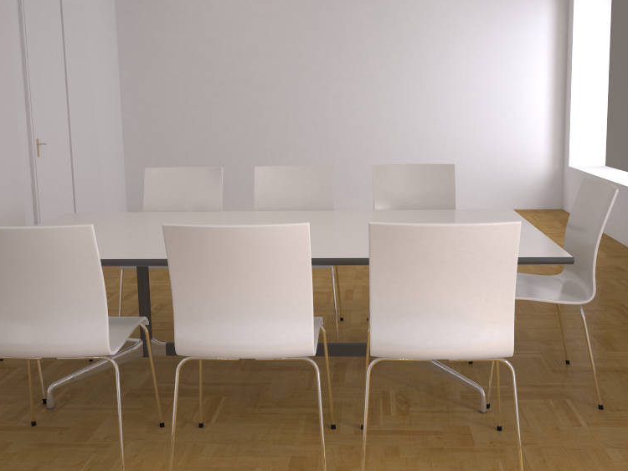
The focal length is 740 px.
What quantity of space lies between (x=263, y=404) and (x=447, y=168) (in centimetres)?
182

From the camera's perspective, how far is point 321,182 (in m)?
4.35

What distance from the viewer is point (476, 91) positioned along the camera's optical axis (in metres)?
8.45

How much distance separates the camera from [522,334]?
413 cm

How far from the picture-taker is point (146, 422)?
10.2 ft

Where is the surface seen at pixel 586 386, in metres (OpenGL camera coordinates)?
(1.24, -0.69, -3.38)

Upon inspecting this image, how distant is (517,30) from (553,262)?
6.23 metres

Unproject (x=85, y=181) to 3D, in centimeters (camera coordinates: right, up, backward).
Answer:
(-237, 56, -774)

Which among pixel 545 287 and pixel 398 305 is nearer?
pixel 398 305

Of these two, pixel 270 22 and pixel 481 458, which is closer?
pixel 481 458

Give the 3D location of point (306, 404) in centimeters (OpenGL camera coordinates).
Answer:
(-3, -73, -326)

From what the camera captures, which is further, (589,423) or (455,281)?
(589,423)

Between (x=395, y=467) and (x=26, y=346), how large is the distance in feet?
4.44

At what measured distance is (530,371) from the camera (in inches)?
141

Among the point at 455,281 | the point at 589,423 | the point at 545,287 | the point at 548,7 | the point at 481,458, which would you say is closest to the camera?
the point at 455,281

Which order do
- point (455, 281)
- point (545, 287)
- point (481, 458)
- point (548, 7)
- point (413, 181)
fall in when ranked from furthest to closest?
point (548, 7) → point (413, 181) → point (545, 287) → point (481, 458) → point (455, 281)

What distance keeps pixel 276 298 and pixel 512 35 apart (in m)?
6.78

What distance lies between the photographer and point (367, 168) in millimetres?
8707

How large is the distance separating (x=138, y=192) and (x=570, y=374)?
21.3ft

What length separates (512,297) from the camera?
2413 mm

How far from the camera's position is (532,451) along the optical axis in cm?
279

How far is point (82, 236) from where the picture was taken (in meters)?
2.41

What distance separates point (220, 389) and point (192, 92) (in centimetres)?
586
